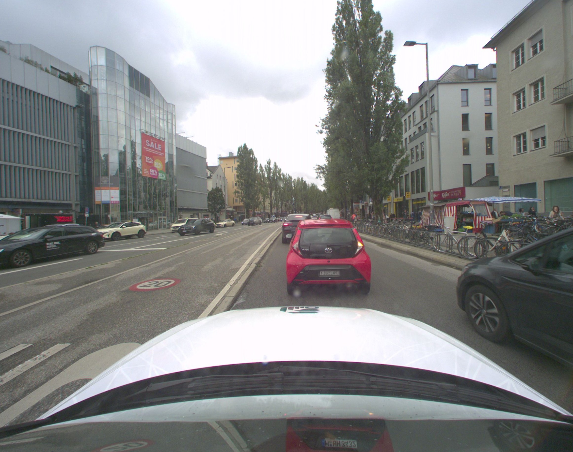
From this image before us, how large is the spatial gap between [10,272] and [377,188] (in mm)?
27741

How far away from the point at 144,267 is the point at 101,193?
3373cm

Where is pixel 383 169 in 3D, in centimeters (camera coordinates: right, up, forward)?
(1109, 636, 2639)

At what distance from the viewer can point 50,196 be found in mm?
31516

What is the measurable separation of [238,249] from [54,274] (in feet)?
19.1

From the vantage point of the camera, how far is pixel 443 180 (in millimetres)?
31526

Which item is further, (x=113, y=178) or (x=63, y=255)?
(x=113, y=178)

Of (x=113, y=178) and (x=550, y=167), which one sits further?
(x=113, y=178)

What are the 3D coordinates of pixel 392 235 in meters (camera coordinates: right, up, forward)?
(5.77, -0.48, 12.72)

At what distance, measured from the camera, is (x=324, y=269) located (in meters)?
4.38

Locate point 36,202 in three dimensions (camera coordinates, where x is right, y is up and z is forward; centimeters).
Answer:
(-3011, 289, 3016)

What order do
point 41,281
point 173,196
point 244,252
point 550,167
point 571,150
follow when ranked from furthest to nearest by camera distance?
point 173,196, point 550,167, point 571,150, point 244,252, point 41,281

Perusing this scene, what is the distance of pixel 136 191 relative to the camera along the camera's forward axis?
37.0m

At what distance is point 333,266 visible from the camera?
4437mm

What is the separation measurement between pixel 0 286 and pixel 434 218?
21.4m

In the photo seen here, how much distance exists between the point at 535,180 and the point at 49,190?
52.5m

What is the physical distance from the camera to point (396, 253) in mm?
9236

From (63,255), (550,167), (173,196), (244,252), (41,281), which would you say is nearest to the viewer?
(41,281)

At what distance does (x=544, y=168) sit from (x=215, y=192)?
6785 centimetres

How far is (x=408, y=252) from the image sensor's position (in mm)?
9267

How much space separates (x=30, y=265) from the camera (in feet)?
31.3

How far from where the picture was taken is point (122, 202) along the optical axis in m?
35.9

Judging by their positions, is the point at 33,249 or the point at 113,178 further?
the point at 113,178
